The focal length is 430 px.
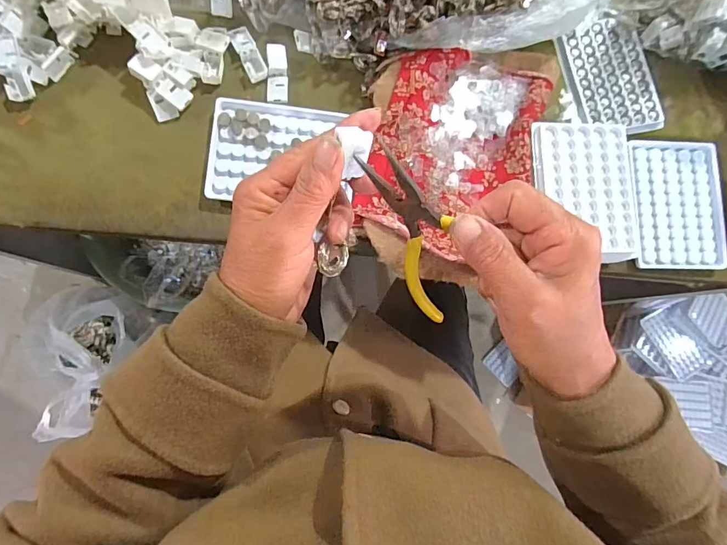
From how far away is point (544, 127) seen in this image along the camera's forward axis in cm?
40.3

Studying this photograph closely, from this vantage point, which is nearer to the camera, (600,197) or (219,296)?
(219,296)

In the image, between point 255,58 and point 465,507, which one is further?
point 255,58

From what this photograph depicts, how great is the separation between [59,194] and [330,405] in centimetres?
30.3

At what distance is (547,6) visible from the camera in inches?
15.01

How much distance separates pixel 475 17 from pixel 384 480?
376 millimetres

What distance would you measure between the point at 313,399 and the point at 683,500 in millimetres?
266

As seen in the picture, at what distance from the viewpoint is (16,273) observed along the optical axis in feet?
3.286

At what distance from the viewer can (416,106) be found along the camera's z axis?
403 millimetres

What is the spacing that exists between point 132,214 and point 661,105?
534 millimetres

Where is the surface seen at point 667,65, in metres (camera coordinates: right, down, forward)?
(0.318, -0.216, 0.467)

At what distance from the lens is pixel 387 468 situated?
248mm

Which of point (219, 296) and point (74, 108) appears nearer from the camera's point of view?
point (219, 296)

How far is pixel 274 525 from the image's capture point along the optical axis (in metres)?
0.249

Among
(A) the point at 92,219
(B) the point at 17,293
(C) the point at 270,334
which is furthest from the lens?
(B) the point at 17,293

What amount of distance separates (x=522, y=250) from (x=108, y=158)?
1.176ft

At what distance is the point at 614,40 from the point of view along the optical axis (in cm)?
46.3

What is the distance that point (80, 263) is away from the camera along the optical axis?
855 millimetres

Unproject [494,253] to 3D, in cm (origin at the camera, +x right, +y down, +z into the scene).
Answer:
(6.8, -1.0, 22.8)

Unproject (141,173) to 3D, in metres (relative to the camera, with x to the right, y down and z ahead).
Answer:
(-0.200, -0.089, 0.382)

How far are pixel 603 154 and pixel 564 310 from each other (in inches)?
10.19

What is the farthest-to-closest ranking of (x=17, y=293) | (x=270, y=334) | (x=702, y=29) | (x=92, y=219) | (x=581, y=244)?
1. (x=17, y=293)
2. (x=702, y=29)
3. (x=92, y=219)
4. (x=270, y=334)
5. (x=581, y=244)

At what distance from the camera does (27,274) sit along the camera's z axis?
1006mm
